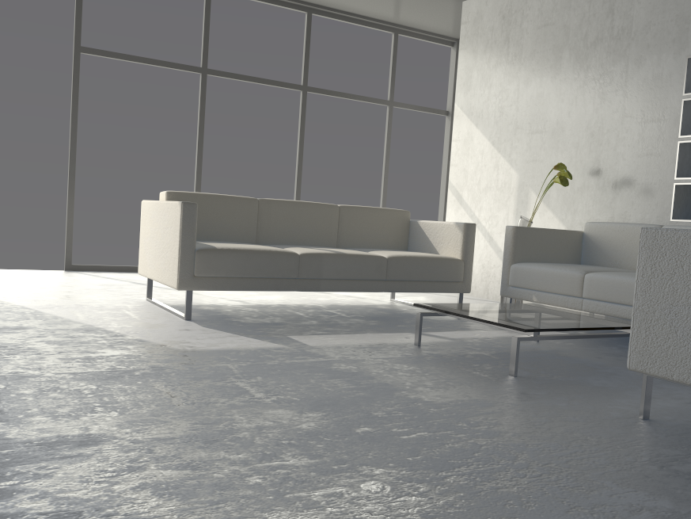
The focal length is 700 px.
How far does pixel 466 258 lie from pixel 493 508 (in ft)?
10.0

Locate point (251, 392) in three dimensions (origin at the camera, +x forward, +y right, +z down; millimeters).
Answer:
(2178, -293, 413)

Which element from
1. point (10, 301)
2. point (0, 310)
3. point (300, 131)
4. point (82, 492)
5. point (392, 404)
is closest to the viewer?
point (82, 492)

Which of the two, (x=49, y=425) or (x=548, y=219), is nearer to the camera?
(x=49, y=425)

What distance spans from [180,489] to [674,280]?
4.83 ft

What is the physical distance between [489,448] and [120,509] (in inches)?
36.5

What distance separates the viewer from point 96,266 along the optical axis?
5.72 meters

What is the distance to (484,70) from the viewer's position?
5796mm

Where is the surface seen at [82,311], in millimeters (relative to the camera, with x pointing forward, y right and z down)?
(3600, -1344, 264)

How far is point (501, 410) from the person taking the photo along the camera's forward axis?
7.08 feet

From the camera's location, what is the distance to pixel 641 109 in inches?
176

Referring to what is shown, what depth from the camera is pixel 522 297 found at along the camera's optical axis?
4178 mm

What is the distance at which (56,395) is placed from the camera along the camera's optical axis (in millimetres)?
1997

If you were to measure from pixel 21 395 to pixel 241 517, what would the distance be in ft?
3.29

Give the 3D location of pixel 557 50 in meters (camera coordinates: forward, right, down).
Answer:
(5.11, 1.54, -1.52)

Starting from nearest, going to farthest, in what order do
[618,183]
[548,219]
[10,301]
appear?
[10,301] < [618,183] < [548,219]

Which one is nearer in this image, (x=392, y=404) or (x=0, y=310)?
(x=392, y=404)

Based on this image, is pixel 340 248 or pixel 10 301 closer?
pixel 10 301

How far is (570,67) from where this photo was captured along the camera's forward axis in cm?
500

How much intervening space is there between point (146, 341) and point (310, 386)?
911 millimetres

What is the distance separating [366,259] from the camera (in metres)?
3.99

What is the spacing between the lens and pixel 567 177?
458cm

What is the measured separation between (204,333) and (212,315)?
558 mm
